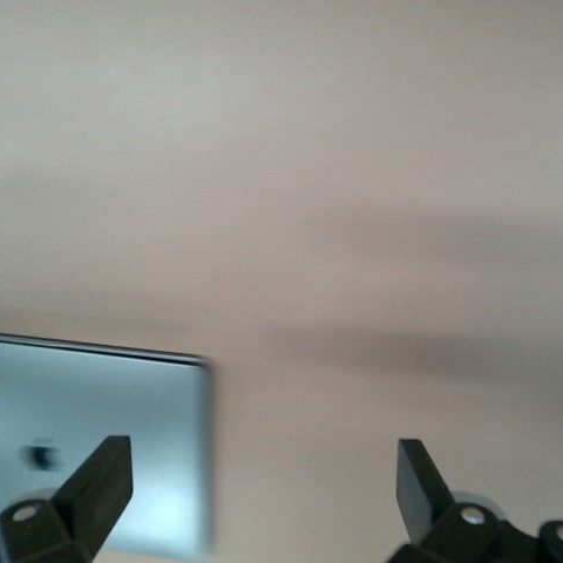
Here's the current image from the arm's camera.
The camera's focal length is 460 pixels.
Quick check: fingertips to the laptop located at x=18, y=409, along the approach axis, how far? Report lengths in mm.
230 mm.
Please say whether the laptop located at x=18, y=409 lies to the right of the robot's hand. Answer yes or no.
No.
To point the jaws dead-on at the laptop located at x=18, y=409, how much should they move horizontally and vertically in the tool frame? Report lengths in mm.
236 mm left, 80 mm down.
